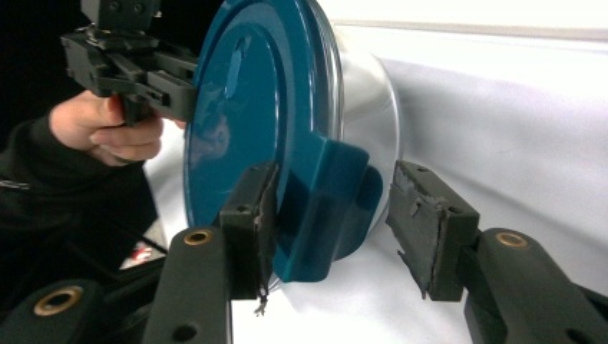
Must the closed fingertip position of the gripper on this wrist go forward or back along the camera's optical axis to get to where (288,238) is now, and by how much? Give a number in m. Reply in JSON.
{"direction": "back", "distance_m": 0.020}

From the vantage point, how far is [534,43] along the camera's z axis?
0.164m

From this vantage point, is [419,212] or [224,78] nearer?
[419,212]

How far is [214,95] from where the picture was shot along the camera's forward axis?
7.34 inches

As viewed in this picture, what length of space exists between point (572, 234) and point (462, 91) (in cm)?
9.5

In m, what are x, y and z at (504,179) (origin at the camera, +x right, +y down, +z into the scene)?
(0.093, 0.004, 0.144)

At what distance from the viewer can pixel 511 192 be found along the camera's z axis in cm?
14.0

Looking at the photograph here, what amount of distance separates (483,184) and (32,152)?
14.58 inches

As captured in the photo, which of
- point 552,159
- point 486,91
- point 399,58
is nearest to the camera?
point 552,159

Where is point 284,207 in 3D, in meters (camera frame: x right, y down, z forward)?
(-0.006, 0.011, 0.096)

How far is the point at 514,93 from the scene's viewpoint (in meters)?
0.161

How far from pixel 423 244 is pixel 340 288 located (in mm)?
103

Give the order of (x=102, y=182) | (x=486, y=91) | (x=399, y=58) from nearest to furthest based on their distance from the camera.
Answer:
(x=486, y=91) < (x=399, y=58) < (x=102, y=182)

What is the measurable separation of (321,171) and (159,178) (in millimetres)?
370

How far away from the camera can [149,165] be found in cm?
45.1

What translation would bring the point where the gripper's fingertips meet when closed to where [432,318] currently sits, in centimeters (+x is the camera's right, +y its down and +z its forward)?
(4.8, 5.8, 2.3)

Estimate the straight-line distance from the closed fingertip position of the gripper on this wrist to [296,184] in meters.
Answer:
0.024

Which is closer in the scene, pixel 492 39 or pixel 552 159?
pixel 552 159

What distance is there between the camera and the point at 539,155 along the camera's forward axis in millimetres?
139

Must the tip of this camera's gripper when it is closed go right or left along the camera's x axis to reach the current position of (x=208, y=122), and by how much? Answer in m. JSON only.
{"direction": "left", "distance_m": 0.067}

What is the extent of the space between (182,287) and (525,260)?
0.211ft

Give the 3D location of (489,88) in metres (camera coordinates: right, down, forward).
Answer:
(0.103, -0.046, 0.171)

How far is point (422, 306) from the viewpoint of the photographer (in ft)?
0.461

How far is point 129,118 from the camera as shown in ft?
0.797

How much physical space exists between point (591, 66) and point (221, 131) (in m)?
0.185

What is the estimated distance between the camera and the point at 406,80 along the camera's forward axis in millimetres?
213
